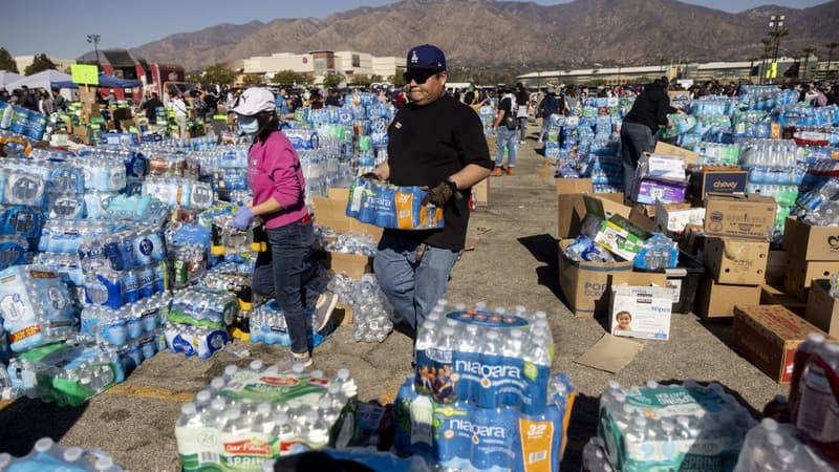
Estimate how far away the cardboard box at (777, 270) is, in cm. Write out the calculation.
Edges: (779, 249), (773, 285)
Actual size ~ 38.1 cm
Size in pixels = sqrt((779 - 773)**2 + (285 - 249)**2) = 36 px
Focal length ~ 560 px
Depth = focal length * actual size / size in pixels = 560 * 38.1 / 36 = 592.7 cm
